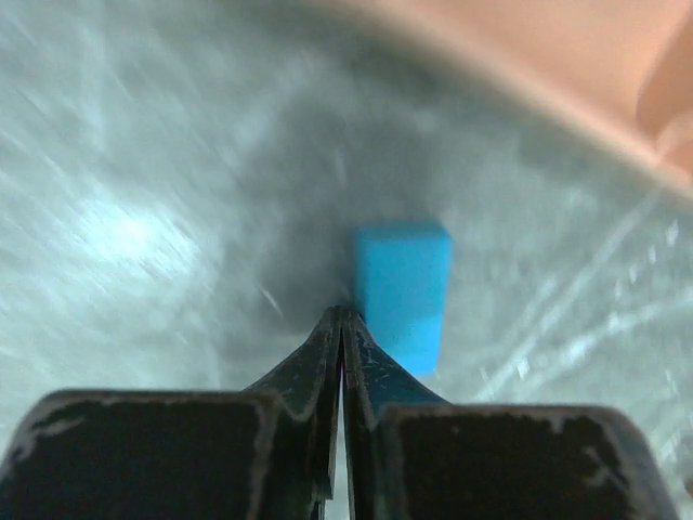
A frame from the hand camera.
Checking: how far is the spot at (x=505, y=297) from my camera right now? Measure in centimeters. About 16.9 cm from the camera.
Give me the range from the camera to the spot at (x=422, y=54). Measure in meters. It's about 0.120 m away.
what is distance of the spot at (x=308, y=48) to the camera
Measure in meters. Somewhere near 0.113 m.
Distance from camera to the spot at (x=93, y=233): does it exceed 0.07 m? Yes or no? yes
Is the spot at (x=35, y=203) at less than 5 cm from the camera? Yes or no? no
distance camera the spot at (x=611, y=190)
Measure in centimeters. 15.6 cm or so.
